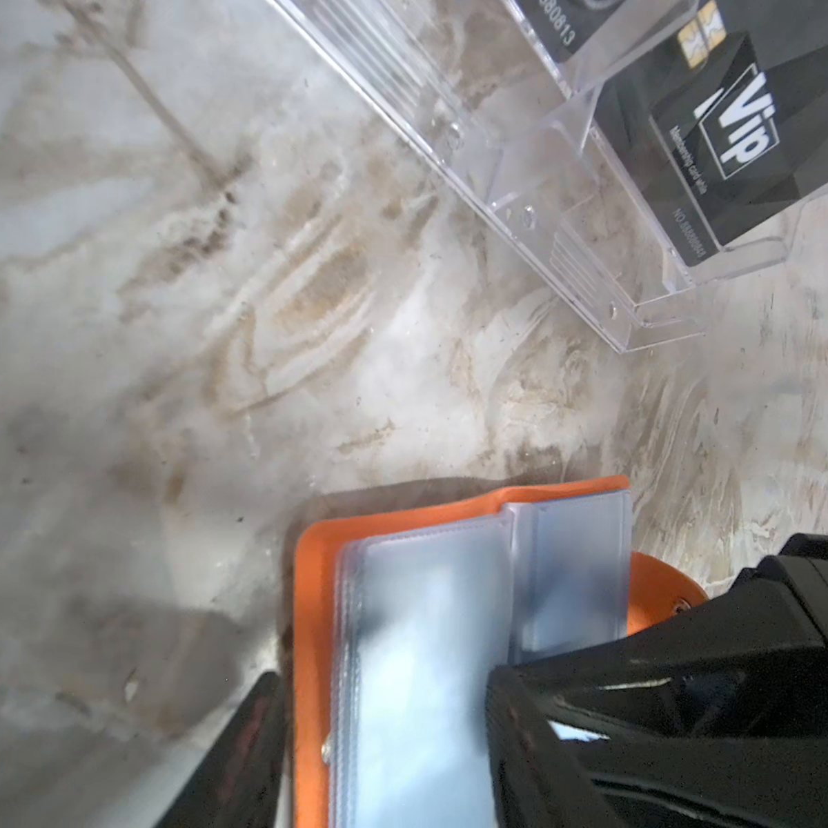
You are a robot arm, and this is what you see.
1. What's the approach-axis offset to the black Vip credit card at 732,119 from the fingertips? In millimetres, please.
97
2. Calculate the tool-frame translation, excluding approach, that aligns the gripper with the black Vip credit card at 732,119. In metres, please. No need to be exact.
right: 0.10 and up: 0.10
